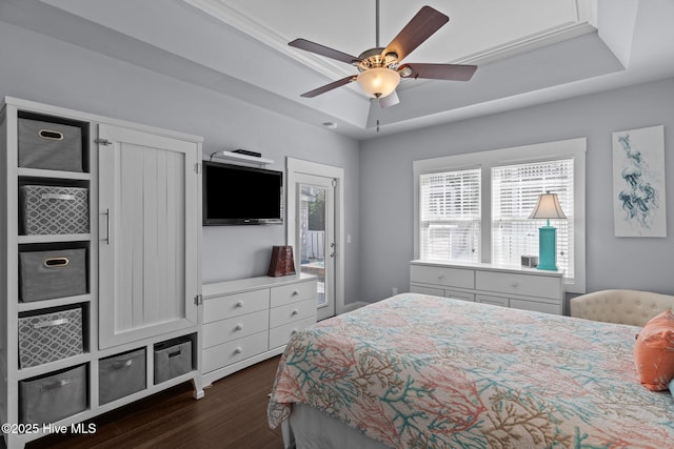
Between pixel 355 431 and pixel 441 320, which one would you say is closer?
pixel 355 431

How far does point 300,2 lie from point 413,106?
1904mm

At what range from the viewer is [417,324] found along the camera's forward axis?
7.13ft

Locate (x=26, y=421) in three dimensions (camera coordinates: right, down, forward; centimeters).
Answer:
(-173, 110, 190)

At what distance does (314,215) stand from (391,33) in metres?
2.30

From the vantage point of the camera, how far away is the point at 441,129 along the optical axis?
4.33 metres

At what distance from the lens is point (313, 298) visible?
3.73 m

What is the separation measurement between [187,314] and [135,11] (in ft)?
7.09

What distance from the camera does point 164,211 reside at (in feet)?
8.25

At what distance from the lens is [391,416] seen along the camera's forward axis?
151 cm

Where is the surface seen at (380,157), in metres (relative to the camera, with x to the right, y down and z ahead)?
(0.63, -0.97, 4.93)

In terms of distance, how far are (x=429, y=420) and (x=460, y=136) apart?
355cm

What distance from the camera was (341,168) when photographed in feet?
15.7

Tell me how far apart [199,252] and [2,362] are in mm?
1273

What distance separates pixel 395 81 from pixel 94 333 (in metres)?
2.41

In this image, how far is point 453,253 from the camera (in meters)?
4.29

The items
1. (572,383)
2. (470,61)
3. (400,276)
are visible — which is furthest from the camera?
(400,276)

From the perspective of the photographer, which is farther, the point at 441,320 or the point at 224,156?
the point at 224,156

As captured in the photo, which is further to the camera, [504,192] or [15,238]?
[504,192]

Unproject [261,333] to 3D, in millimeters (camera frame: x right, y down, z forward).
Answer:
(-709, 1032, 3209)

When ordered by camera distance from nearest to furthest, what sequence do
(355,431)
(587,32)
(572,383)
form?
1. (572,383)
2. (355,431)
3. (587,32)

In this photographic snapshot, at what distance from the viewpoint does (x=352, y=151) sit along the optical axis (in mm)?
5020

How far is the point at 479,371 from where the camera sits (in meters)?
1.50
